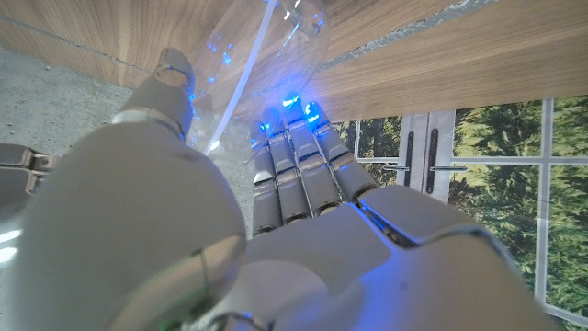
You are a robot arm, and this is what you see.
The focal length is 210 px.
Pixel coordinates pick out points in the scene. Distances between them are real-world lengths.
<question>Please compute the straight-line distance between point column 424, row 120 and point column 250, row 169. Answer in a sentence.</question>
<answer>A string stretched from point column 424, row 120 to point column 250, row 169 would measure 67.0 cm.</answer>
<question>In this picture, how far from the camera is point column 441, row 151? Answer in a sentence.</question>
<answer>The distance between the camera and point column 441, row 151 comes out to 41.1 cm.</answer>
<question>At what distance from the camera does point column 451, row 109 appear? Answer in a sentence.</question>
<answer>The z-distance from the camera to point column 451, row 109 is 40.5 cm.</answer>
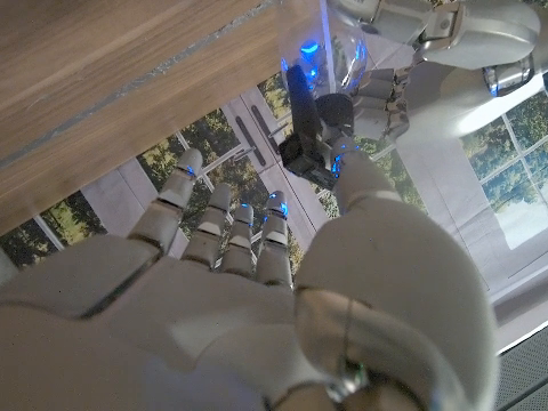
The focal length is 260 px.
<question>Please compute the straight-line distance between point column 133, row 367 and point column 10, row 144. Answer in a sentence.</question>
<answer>A string stretched from point column 133, row 367 to point column 10, row 144 would measure 42.5 cm.</answer>
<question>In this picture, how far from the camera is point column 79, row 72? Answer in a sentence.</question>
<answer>The distance between the camera and point column 79, row 72 comes out to 28.6 cm.</answer>
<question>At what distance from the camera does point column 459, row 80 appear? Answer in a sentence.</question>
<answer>The z-distance from the camera to point column 459, row 80 is 19.0 cm.</answer>
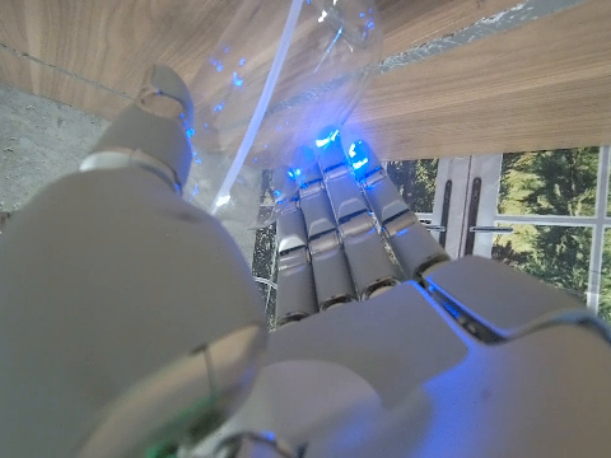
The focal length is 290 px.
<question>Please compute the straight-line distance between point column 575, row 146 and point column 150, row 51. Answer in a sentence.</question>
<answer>A string stretched from point column 575, row 146 to point column 150, row 51 would measure 53.7 cm.</answer>
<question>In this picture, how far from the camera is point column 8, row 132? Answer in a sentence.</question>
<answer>The distance between the camera and point column 8, row 132 comes out to 59.8 cm.</answer>
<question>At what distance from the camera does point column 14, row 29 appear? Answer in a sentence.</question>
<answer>The z-distance from the camera to point column 14, row 29 is 37.5 cm.</answer>
